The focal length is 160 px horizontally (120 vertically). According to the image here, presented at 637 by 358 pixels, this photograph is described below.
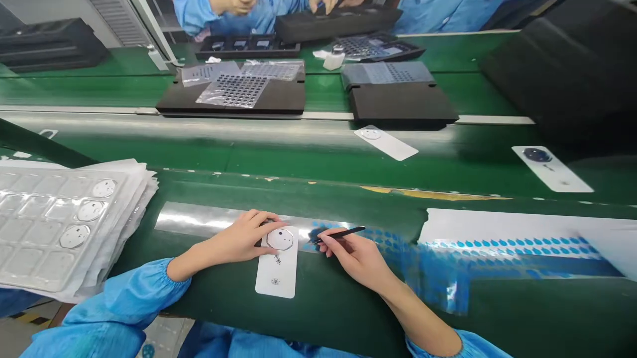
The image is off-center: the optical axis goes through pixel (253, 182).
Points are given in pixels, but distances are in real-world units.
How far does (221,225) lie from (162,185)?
230mm

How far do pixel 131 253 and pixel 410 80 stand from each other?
3.456 feet

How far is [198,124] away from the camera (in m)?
0.55

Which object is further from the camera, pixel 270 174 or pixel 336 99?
pixel 336 99

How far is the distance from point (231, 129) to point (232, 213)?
0.36 metres

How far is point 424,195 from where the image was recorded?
0.37m

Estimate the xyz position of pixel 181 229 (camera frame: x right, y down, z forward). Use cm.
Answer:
(-16.9, 14.8, 37.4)

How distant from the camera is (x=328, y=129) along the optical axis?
491mm

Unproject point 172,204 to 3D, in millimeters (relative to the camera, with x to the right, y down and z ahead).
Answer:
(-205, 78, 406)

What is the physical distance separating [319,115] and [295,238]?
525mm

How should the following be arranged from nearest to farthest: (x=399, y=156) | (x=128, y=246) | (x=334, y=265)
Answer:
(x=334, y=265) < (x=128, y=246) < (x=399, y=156)

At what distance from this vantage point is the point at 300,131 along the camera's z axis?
0.49 metres

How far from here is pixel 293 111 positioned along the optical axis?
20.27 inches

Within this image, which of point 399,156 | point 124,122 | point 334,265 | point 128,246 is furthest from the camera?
point 124,122

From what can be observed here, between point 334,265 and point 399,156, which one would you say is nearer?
point 334,265

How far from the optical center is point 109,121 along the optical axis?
590mm

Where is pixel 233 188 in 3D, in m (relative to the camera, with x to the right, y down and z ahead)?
(-0.049, 0.023, 0.411)

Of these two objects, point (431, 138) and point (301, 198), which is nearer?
point (301, 198)

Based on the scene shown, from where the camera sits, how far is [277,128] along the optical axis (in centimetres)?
50.9

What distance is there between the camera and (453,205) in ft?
1.16

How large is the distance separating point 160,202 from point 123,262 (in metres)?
0.19

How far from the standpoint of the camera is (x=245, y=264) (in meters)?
0.32

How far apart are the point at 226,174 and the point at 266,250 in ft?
0.85
